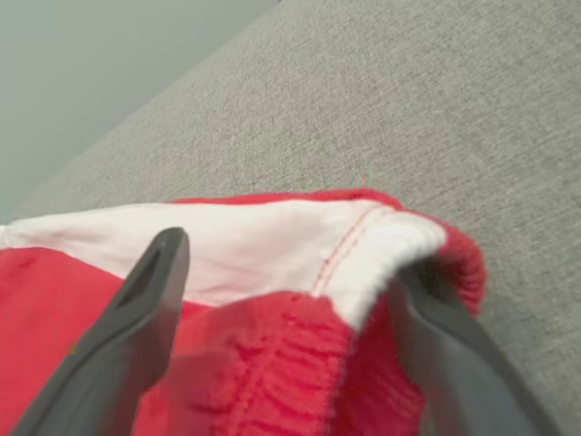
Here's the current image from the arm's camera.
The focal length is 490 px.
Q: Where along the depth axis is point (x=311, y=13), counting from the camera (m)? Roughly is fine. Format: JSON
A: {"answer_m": 0.25}
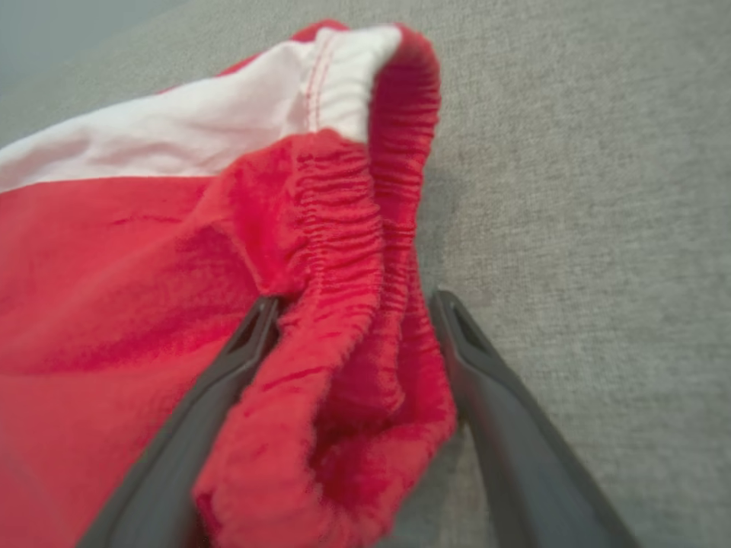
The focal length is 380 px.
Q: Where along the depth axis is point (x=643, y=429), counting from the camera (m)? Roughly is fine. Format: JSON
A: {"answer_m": 0.07}
